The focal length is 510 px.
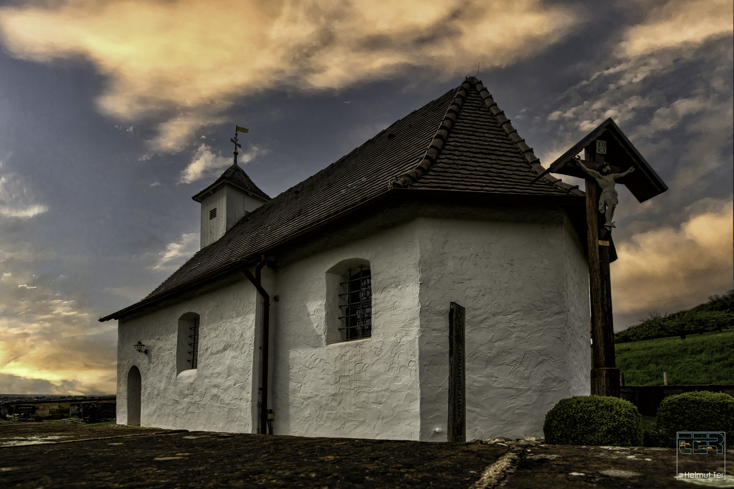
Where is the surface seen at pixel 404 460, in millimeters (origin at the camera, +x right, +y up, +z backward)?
(161, -918, -2158)

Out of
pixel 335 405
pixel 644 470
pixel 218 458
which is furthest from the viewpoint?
pixel 335 405

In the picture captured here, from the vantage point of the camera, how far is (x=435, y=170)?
8367 mm

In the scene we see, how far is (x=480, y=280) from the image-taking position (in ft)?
25.4

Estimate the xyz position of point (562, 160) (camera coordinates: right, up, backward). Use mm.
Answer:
(2823, 1223, -7348)

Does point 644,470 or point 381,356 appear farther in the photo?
point 381,356

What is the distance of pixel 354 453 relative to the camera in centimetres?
231

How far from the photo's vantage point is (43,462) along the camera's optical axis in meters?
2.23

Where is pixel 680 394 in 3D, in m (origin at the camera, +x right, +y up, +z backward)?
(4.46, -2.13, -7.21)

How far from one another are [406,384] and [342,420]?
151cm

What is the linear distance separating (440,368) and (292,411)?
3284 mm

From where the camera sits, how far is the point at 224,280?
1144 cm

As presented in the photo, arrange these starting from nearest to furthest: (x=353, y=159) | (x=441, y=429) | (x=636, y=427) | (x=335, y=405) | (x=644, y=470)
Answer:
(x=644, y=470) < (x=636, y=427) < (x=441, y=429) < (x=335, y=405) < (x=353, y=159)

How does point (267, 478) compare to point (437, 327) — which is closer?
point (267, 478)

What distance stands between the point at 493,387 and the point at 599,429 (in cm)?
177

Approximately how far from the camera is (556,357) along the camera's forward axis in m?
7.54

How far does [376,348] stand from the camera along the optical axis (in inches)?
314

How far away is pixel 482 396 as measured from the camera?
7.28 meters

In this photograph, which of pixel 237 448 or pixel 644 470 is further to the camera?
pixel 237 448

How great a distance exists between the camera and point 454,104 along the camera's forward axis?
10.5 metres

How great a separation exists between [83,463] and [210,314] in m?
9.79

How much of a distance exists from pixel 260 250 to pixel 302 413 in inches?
131

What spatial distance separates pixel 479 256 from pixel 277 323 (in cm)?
431
